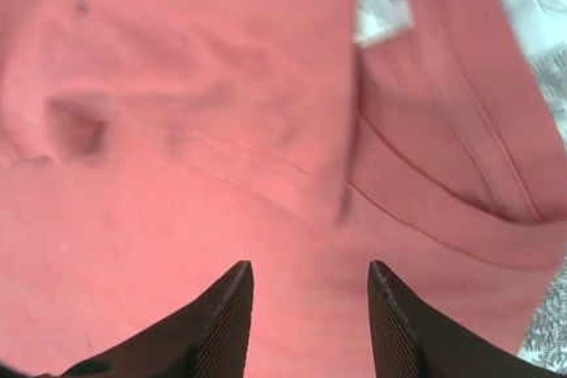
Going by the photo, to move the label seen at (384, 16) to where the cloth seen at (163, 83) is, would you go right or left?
left
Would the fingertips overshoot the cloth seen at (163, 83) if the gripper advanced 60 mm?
Nope.
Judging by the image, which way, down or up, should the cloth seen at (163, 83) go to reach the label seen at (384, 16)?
up
